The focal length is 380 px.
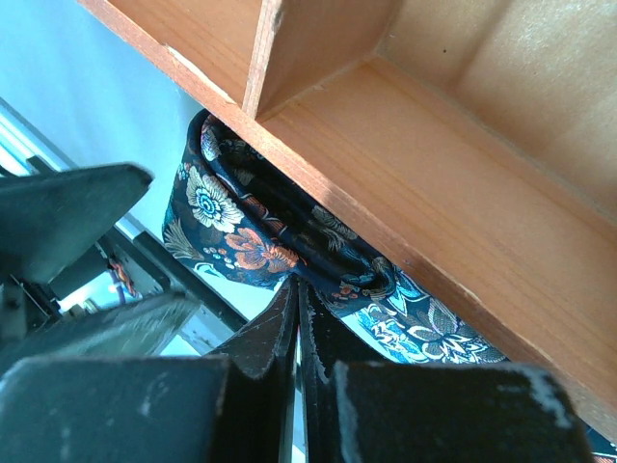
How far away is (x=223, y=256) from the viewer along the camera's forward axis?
0.131m

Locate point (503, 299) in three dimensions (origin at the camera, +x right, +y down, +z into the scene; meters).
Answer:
(0.033, 0.011, 0.063)

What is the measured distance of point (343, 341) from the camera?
8.4 cm

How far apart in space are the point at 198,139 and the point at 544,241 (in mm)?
96

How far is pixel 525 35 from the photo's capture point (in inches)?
2.94

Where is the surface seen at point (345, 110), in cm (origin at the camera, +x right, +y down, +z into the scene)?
(0.8, -2.6, 7.9)

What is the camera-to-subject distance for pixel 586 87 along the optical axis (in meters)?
0.074

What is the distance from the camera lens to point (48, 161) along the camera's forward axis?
0.347 m

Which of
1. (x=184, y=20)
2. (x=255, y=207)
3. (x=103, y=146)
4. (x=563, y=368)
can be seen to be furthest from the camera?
(x=103, y=146)

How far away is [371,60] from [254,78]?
0.134ft

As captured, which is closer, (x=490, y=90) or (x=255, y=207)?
(x=490, y=90)

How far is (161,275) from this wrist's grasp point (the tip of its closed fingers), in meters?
0.214

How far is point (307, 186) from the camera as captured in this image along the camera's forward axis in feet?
0.233

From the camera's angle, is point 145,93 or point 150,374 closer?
point 150,374

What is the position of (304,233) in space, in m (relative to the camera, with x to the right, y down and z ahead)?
(-0.001, 0.000, 0.116)

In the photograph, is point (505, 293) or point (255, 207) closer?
point (505, 293)

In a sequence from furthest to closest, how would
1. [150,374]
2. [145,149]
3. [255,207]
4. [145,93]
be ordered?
[145,149] → [145,93] → [255,207] → [150,374]

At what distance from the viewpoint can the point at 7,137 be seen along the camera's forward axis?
0.389 m

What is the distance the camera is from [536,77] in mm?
78

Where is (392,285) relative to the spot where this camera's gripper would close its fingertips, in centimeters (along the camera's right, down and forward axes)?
(3.1, -0.4, -2.6)

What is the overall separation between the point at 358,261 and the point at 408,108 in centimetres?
5.0

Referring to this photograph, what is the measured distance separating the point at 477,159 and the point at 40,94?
0.306 m

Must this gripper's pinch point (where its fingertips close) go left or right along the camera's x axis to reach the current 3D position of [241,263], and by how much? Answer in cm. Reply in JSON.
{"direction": "left", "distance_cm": 1.9}

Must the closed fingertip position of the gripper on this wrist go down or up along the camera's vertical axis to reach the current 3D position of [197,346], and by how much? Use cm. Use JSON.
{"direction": "down", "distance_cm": 9.2}

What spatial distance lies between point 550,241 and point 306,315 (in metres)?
0.060

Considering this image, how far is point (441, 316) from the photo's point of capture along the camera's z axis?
0.122 meters
